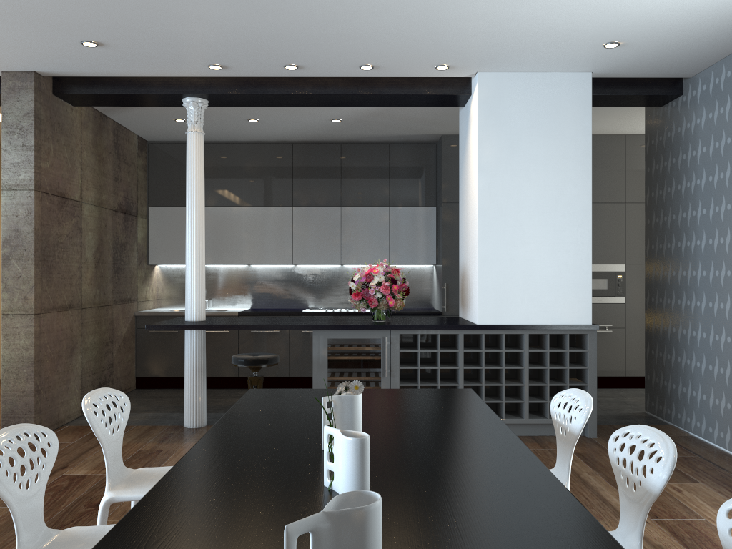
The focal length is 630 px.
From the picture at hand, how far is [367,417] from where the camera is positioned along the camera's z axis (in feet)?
8.97

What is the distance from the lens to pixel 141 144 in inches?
301

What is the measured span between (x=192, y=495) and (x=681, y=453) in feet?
13.8

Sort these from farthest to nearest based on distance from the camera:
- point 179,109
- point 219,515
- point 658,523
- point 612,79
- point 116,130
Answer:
point 116,130 > point 179,109 > point 612,79 > point 658,523 > point 219,515

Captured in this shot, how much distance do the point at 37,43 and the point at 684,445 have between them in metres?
5.72

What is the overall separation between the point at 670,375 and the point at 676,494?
202 centimetres

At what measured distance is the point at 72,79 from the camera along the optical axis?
5440 mm

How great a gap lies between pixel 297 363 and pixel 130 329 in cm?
195

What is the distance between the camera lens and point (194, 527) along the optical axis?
1.54m

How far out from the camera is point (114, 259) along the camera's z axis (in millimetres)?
6803

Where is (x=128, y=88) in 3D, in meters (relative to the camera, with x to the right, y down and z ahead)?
(-2.04, -1.59, 5.44)

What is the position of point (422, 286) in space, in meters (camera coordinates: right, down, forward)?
(0.73, 0.15, 8.22)

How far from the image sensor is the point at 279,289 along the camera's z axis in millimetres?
8210

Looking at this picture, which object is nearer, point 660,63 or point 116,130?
point 660,63

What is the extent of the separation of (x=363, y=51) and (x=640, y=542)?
12.4ft

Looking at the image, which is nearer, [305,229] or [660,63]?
[660,63]

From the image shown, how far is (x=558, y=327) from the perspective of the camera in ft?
17.0

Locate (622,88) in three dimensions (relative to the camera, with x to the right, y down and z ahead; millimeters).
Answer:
(2208, -1604, 5461)

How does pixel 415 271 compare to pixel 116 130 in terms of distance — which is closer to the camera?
pixel 116 130

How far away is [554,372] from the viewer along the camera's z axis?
5.52 meters

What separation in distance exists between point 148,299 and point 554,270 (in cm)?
504

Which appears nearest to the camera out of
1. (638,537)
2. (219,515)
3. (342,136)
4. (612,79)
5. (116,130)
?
(219,515)

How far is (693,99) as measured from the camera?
5281 millimetres
